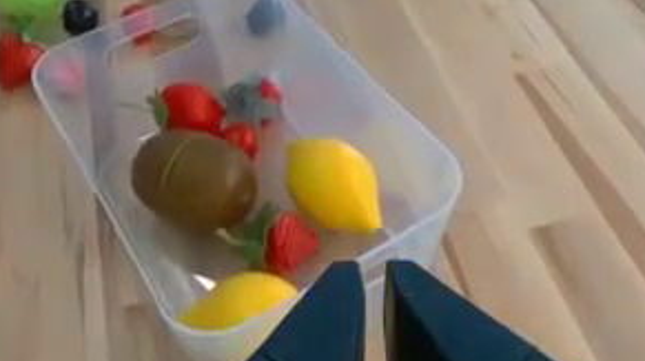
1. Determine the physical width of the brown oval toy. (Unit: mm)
45mm
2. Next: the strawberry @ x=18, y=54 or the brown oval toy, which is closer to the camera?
the brown oval toy
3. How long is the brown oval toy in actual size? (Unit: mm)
64mm
